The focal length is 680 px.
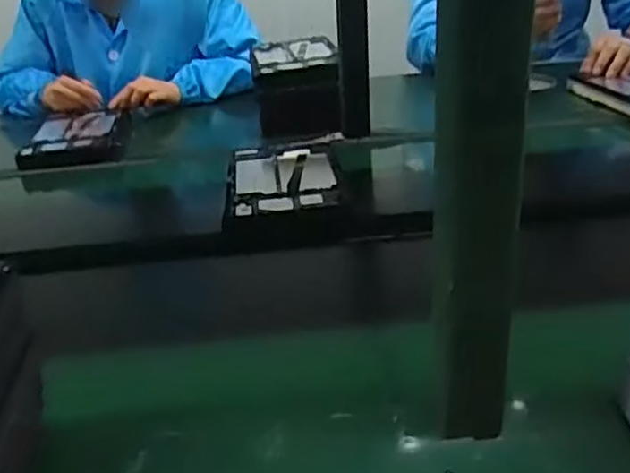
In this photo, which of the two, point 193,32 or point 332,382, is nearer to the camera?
point 332,382

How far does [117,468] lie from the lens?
1.515 ft

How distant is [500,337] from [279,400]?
18.3 cm

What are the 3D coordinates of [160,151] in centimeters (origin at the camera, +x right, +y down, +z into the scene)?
(-31.2, -17.1, 136.2)

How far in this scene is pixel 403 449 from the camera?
1.509 ft

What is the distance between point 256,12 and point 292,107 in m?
0.868

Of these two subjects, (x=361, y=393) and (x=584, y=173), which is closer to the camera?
(x=361, y=393)

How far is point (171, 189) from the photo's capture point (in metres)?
1.391

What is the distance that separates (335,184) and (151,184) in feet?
2.028

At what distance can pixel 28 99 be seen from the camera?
1326 millimetres

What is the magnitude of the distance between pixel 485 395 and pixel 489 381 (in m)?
0.012

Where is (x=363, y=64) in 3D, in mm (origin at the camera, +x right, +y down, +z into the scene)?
(74, -263, 1034)

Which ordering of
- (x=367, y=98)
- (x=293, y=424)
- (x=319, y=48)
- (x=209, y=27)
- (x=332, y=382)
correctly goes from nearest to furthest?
(x=293, y=424), (x=332, y=382), (x=367, y=98), (x=319, y=48), (x=209, y=27)

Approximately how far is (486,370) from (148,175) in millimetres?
1053

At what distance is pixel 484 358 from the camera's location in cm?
43.5

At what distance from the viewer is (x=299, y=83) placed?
43.43 inches

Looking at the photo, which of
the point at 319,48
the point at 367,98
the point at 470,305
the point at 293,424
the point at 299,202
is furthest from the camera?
the point at 319,48

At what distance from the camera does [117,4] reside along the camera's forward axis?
4.328ft

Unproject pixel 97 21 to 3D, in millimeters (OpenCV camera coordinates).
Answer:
(-449, -443, 1387)

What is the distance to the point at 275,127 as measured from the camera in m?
1.117

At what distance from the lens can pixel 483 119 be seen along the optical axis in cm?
37.0

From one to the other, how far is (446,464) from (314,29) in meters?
1.645

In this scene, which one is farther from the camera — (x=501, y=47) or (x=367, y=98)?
(x=367, y=98)
